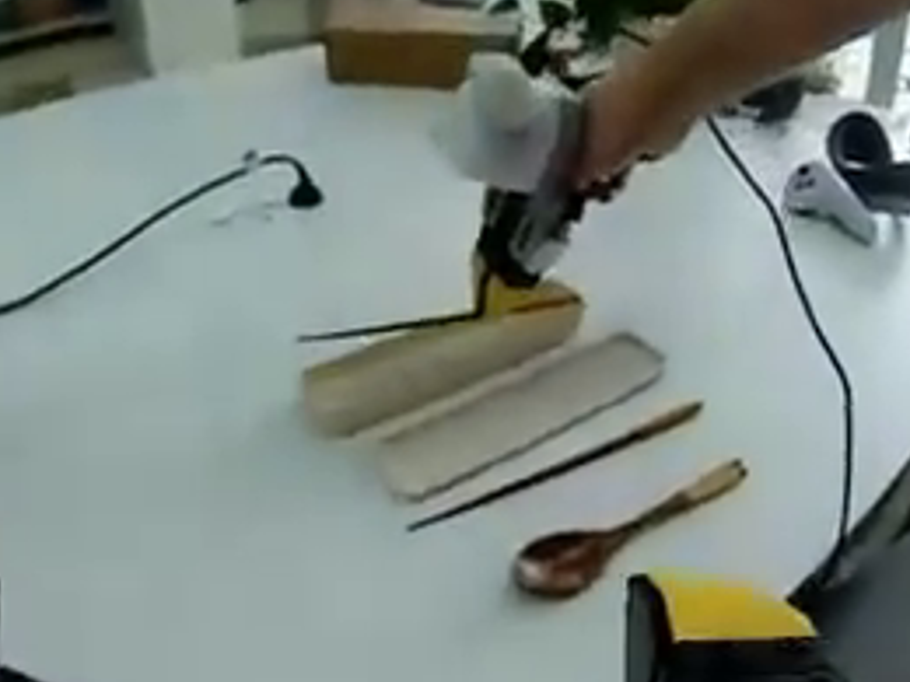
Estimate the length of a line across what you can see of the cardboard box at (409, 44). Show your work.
Real size ~ 27.6 cm
Opposite edges: (323, 38), (494, 50)
Size in the image = sqrt((494 - 323)**2 + (50 - 38)**2) = 171 px
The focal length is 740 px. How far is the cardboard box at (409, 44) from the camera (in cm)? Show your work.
Depth = focal length * real size / size in the image = 740 * 27.6 / 171 = 119.4 cm
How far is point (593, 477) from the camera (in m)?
0.430
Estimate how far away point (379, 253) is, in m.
0.688
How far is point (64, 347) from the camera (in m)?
0.586
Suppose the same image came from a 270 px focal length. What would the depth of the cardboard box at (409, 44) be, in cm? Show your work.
Depth = focal length * real size / size in the image = 270 * 27.6 / 171 = 43.6 cm
